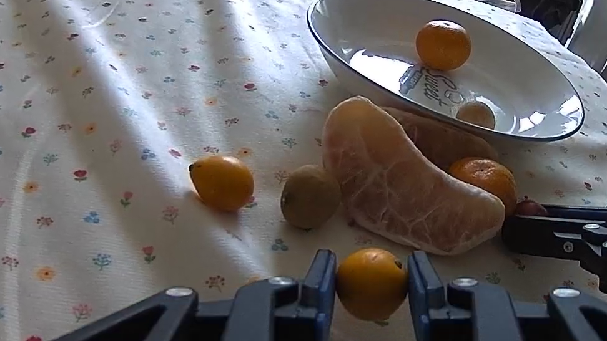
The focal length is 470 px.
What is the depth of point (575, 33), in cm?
134.1
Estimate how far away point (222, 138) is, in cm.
23.8
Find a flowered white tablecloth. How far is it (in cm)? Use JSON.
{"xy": [65, 110], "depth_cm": 21.3}
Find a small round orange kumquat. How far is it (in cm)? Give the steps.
Position in the image: (371, 283)
Opposite edges: (372, 247), (372, 321)
Size in the image = 321 − 247 = 74 px
Actual size ≈ 2.2 cm
Depth = focal length × actual size ÷ size in the image = 470 × 2.2 ÷ 74 = 14.0 cm
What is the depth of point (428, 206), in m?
0.205
